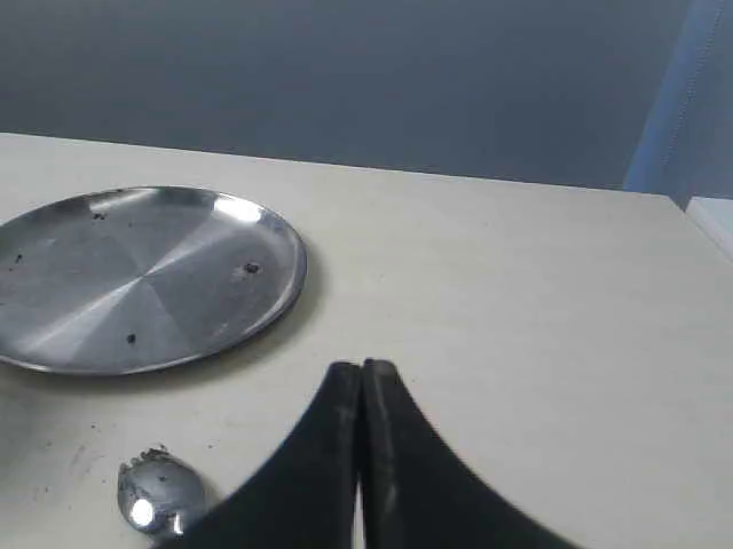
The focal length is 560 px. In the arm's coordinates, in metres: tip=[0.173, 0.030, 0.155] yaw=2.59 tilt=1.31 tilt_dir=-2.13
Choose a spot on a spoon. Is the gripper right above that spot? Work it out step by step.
Spoon: at (162, 492)
Where the gripper would land: below the picture
Gap right in the picture ~ -0.088 m
Gap up in the picture ~ 0.082 m
Picture right, in the arm's axes = (cos(yaw), sin(yaw)) = (cos(2.59), sin(2.59)) = (-0.852, 0.524)
Picture up, in the arm's axes = (-sin(yaw), cos(yaw)) = (-0.524, -0.852)
Move = gap right * picture right + gap up * picture up = -0.088 * (-0.852, 0.524) + 0.082 * (-0.524, -0.852) = (0.032, -0.116) m
New position = tip + move = (0.173, 0.030) + (0.032, -0.116) = (0.205, -0.086) m
Length of the move = sqrt(0.032**2 + (-0.116)**2) = 0.120 m
Lined up (within 0.02 m)? 0.120 >= 0.02, so no
